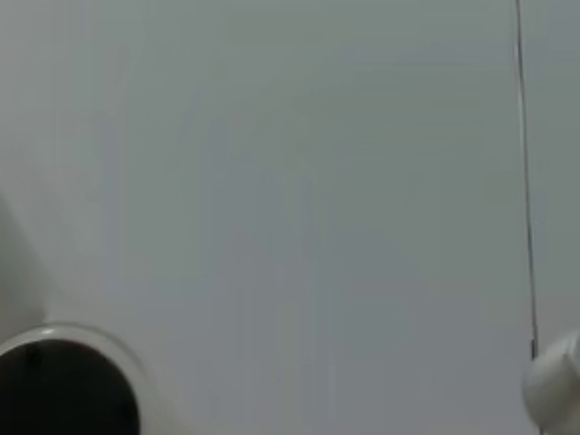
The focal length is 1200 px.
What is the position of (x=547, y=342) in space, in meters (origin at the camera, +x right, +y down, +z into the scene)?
(0.153, 0.074, 0.718)

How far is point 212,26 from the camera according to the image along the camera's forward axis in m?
0.75

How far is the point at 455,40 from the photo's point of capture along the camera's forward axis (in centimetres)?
73.5

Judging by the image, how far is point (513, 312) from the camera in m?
0.72

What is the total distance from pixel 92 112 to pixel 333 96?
0.493ft

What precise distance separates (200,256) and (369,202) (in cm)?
10.9

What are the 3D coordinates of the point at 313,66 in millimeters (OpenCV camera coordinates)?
(15, -93, 744)

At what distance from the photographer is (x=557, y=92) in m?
0.73

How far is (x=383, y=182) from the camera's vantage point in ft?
2.41

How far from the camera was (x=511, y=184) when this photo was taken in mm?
726

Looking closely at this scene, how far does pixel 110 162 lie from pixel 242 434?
0.18 meters

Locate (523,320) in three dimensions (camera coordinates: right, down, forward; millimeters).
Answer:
(140, 62, 721)

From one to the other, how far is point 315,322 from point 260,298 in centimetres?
3.7

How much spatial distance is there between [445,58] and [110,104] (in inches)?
8.26

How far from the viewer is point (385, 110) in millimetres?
737

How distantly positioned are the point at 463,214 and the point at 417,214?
1.10 inches

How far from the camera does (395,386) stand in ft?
2.39

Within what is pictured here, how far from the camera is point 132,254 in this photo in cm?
75.0
